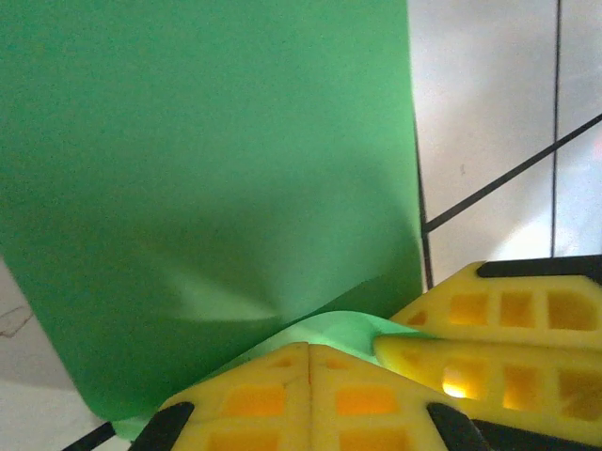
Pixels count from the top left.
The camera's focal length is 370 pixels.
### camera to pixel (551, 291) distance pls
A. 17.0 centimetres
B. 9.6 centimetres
B. 9.6 centimetres

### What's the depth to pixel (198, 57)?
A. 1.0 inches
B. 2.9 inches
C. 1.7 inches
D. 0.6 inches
B. 2.9 inches

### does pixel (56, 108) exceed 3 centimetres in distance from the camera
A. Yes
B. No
A. Yes

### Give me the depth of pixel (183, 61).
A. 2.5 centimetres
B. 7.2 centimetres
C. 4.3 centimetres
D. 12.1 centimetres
B. 7.2 centimetres

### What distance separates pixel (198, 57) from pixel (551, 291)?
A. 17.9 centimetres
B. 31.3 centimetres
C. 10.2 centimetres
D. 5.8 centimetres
C. 10.2 centimetres

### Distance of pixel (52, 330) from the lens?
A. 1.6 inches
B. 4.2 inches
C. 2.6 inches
C. 2.6 inches

